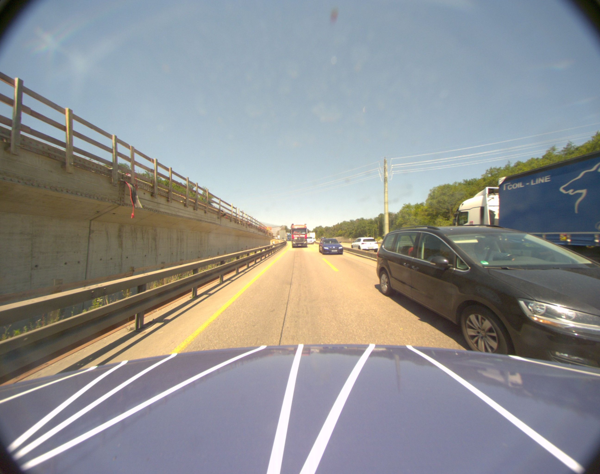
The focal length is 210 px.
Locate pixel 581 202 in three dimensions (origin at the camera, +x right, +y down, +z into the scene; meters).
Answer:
(8.85, -1.17, 6.65)

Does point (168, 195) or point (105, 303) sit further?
point (168, 195)

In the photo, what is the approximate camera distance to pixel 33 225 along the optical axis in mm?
5903

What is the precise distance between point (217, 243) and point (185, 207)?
8.35 metres

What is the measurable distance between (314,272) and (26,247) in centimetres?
920

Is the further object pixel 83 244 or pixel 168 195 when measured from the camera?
pixel 168 195

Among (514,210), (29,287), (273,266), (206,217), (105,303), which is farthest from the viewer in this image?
(206,217)

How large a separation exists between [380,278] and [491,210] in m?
8.49

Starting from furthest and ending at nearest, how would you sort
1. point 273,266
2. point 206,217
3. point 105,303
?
1. point 206,217
2. point 273,266
3. point 105,303

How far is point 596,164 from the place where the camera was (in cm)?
630

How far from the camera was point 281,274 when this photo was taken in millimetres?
9810

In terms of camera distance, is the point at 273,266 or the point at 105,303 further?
the point at 273,266

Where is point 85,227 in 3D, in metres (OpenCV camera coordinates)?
(-7.50, -0.42, 7.35)

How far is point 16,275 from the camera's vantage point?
5582 millimetres

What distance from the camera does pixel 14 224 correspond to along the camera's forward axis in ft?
18.1

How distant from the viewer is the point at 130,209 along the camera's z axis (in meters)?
7.34

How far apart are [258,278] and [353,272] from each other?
429 cm

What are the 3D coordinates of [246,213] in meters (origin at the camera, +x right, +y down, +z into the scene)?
(-6.54, -3.08, 25.40)

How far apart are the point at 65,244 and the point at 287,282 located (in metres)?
7.27

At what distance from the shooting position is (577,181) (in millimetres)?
6745

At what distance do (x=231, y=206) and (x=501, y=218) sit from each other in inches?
751

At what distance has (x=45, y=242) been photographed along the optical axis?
6.18 m

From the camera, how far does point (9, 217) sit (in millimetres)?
5356
